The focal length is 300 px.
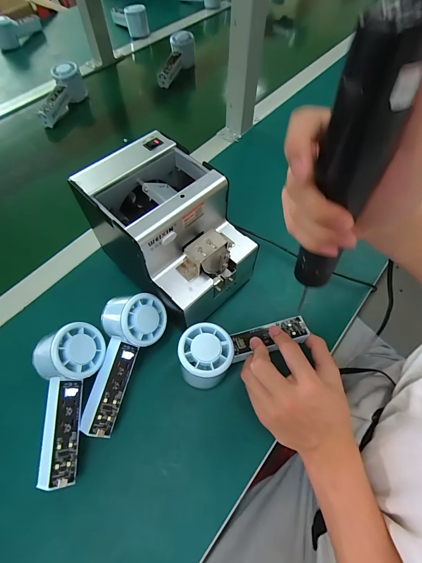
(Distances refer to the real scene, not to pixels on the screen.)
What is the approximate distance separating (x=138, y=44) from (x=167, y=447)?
98.9 cm

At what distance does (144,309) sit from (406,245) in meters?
0.267

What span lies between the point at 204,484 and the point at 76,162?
71.4 cm

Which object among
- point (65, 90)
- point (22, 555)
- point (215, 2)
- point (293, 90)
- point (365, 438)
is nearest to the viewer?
point (22, 555)

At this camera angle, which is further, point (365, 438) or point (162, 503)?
point (365, 438)

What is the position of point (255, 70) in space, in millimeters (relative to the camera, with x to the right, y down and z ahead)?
(244, -1152, 1580)

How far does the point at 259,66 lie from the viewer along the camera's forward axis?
1556 millimetres

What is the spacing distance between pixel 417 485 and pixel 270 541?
0.284 metres

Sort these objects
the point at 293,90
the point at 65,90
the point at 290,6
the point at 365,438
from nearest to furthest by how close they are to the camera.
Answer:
1. the point at 365,438
2. the point at 65,90
3. the point at 293,90
4. the point at 290,6

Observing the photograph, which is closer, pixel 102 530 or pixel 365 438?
pixel 102 530

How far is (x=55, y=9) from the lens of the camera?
3.144 ft

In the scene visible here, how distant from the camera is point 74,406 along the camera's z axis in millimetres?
307

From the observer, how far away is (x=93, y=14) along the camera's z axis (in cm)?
67.5

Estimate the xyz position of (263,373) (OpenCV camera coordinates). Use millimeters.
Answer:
(50, 87, 287)

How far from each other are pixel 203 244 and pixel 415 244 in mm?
201

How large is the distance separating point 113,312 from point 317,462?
270 mm

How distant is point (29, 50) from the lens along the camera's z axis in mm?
821

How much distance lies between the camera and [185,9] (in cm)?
96.5

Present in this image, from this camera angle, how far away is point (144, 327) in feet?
1.072

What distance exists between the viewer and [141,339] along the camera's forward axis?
1.065 feet

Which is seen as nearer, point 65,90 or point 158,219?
point 158,219

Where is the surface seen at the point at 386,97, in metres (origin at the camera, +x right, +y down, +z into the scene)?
(0.091, -0.095, 0.151)

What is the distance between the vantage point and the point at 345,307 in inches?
16.08
